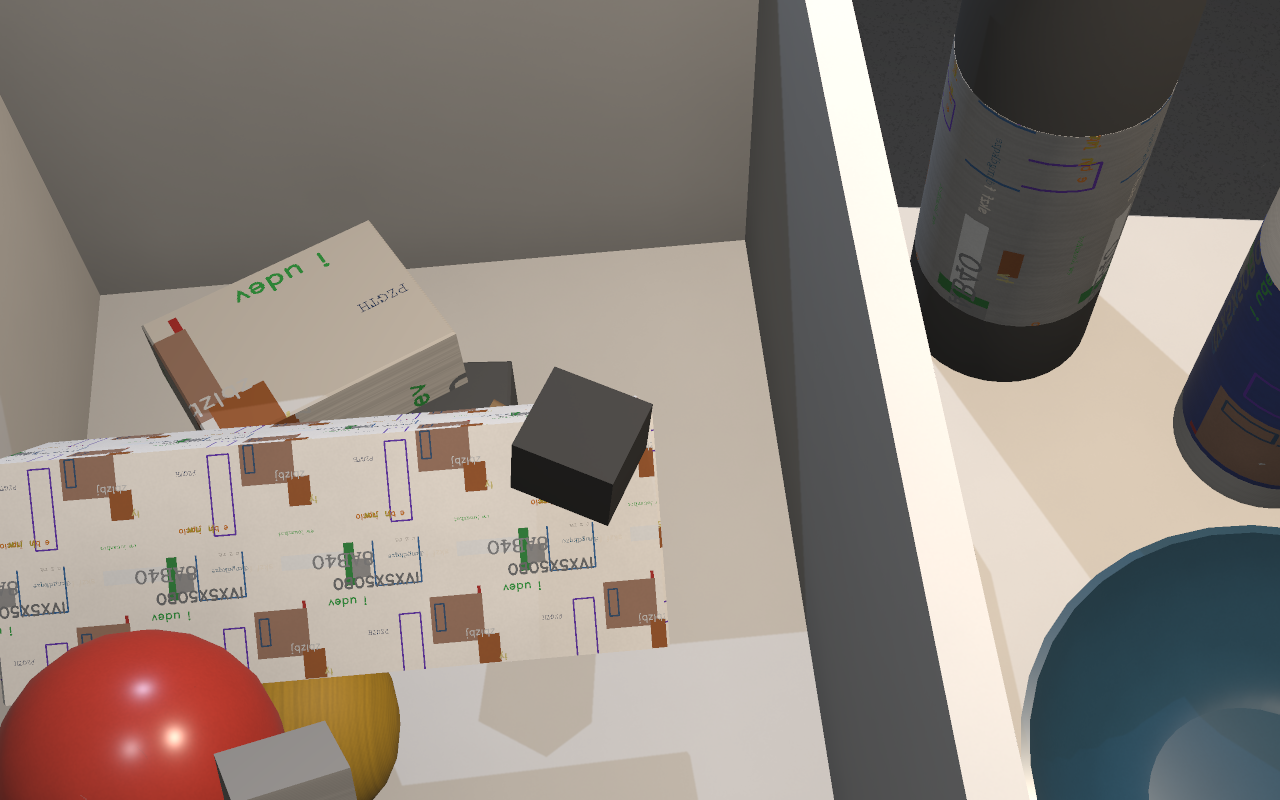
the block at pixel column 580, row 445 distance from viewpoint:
464 mm
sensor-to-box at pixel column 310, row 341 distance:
599 mm
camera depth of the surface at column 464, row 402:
617 mm
